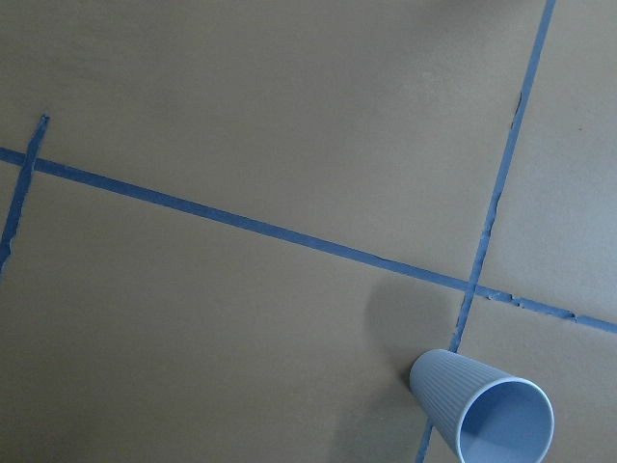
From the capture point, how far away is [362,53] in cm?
39.6

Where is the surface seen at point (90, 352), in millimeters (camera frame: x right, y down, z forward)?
(-177, 96, 363)

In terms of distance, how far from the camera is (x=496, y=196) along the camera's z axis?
17.25 inches

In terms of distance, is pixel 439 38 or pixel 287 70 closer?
pixel 287 70

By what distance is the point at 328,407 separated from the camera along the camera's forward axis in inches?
16.28

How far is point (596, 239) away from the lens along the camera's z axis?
1.541ft

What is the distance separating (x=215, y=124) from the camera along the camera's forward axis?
1.221 feet

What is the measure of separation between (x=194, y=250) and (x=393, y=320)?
0.638ft

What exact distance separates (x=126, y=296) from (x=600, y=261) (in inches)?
18.49

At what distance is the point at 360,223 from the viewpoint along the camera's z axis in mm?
408

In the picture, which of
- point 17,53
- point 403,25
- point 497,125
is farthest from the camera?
point 497,125

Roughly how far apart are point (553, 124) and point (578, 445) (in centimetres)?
34.4

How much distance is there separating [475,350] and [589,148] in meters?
0.24

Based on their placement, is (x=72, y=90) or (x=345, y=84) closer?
(x=72, y=90)

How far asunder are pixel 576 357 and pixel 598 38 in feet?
1.09

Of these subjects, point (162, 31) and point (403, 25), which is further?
point (403, 25)

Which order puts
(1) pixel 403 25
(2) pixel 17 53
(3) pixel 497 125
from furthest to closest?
(3) pixel 497 125, (1) pixel 403 25, (2) pixel 17 53

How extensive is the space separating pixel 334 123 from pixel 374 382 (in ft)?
0.79

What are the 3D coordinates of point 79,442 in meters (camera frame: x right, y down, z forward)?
(-0.188, 0.170, 0.365)

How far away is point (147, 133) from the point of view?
0.36 meters

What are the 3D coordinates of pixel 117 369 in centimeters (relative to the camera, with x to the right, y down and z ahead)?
(-15.8, 11.2, 36.8)

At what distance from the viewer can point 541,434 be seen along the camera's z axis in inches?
13.76

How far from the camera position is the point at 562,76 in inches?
17.54
